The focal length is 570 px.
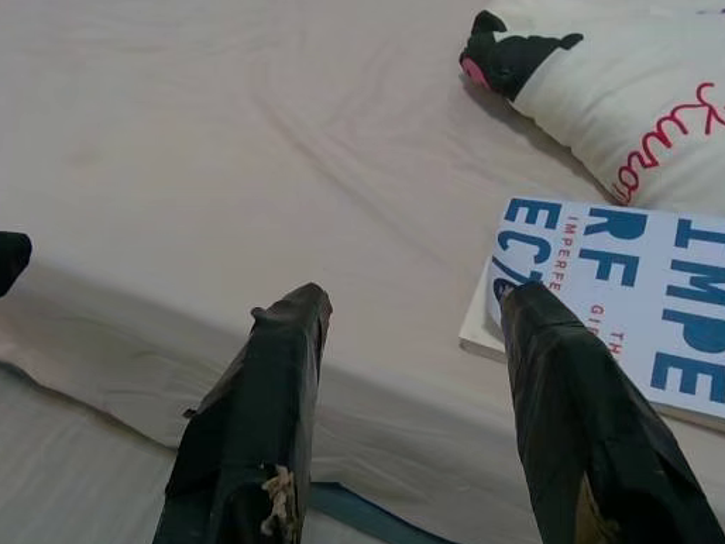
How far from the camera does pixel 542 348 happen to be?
0.085 m

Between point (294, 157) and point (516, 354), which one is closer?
point (516, 354)

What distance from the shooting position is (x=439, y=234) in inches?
18.25

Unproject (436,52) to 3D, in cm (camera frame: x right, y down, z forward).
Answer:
(8.1, -24.1, 61.6)

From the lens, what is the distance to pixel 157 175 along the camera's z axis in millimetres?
540

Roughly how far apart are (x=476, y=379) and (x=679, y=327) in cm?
13.3

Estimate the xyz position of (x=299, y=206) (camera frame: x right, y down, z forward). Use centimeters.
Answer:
(-5.5, -5.8, 49.9)

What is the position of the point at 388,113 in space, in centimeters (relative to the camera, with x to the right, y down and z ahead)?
(2.5, -15.8, 56.1)

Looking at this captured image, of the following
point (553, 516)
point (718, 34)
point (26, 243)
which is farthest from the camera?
point (718, 34)

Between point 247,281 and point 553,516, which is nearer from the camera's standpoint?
point 553,516

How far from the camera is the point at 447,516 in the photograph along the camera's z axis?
1.531 feet

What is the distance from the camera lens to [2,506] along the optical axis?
833mm

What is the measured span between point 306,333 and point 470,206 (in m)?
0.411

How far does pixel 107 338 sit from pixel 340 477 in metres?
0.245

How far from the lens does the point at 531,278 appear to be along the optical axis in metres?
0.413

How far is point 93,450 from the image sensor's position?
33.78 inches

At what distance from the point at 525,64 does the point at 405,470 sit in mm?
345

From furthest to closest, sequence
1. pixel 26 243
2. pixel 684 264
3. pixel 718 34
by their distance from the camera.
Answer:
pixel 718 34 > pixel 684 264 > pixel 26 243

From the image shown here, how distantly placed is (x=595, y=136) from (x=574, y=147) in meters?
0.031

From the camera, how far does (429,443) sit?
40.4 centimetres

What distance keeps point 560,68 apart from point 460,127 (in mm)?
110

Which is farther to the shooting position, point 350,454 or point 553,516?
point 350,454

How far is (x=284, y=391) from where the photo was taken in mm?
72
